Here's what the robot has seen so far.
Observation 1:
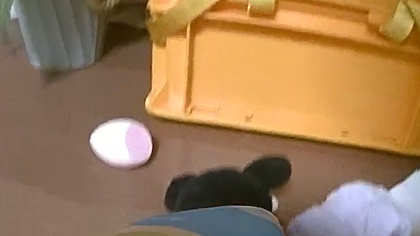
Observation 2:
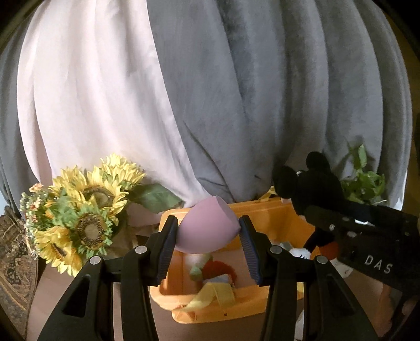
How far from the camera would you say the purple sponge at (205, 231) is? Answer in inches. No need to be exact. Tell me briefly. Around 4 in.
